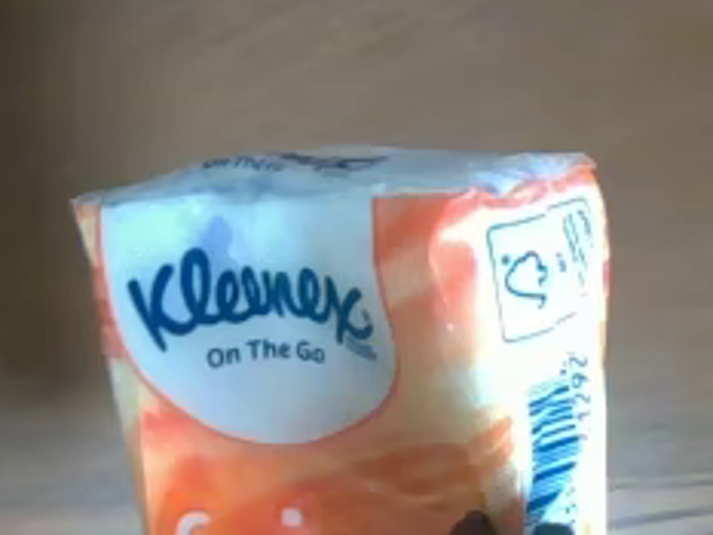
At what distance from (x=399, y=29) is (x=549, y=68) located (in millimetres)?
34

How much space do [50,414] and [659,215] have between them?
0.126 meters

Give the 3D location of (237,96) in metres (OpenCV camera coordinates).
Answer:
(-0.019, -0.029, 0.169)

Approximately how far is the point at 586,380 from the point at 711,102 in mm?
141

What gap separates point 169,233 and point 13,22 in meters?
0.076

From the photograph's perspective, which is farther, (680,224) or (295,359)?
(680,224)

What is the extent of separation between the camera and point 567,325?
0.091 m

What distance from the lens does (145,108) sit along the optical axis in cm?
16.4

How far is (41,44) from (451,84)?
2.80 inches

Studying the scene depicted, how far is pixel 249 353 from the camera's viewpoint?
0.095 meters

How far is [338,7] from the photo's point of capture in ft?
0.573

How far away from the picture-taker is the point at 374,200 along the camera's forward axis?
86 mm

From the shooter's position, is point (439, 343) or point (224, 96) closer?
point (439, 343)

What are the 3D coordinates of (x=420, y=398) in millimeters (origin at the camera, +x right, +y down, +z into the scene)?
(6, 11, 88)

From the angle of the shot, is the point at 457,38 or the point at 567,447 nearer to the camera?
the point at 567,447

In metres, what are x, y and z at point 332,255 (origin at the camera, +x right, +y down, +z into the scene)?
(-0.002, -0.001, 0.089)

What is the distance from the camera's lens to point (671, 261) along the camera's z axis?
8.36 inches

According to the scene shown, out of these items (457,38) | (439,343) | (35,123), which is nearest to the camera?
(439,343)

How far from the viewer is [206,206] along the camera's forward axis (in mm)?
94

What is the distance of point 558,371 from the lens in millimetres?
90

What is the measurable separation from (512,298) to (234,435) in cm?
3.0

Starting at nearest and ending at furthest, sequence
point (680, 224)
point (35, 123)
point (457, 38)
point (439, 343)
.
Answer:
point (439, 343), point (35, 123), point (457, 38), point (680, 224)

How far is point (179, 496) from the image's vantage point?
3.99 inches
